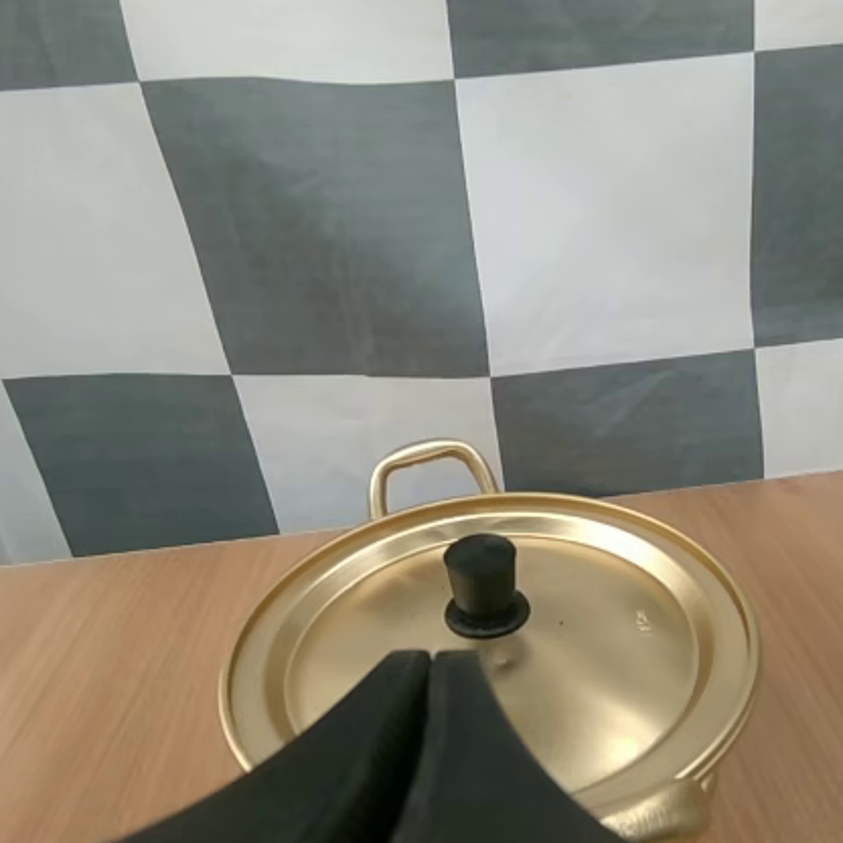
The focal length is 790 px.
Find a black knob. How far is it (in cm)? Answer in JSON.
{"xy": [487, 606], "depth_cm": 25.4}
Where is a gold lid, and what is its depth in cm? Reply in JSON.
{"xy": [625, 677], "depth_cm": 23.7}
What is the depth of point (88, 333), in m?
0.461
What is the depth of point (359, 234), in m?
0.439
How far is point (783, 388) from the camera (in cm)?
47.2
